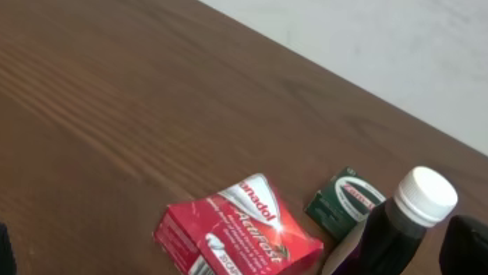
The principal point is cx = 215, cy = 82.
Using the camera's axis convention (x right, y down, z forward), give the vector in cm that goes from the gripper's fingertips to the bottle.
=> 9.6, 7.1, 17.9
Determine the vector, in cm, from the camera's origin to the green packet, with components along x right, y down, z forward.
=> 10.5, 9.3, 36.2
